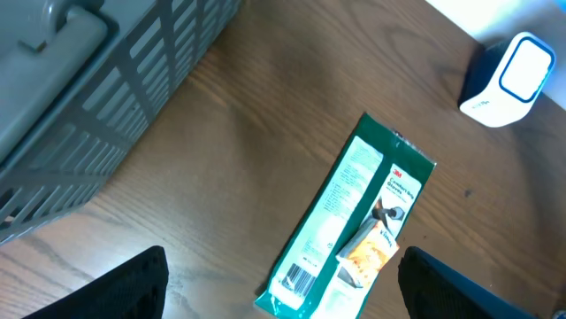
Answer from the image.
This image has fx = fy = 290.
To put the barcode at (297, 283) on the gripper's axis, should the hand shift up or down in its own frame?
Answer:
Down.
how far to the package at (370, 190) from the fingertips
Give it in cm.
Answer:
Approximately 33.2cm.
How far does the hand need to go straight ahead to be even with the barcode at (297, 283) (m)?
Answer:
Approximately 0.185m.
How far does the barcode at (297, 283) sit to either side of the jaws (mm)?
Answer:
16mm right.
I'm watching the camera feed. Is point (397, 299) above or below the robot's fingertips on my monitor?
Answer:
Below.
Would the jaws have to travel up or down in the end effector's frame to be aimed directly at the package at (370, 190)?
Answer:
Down.
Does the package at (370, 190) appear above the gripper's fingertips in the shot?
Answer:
Yes.
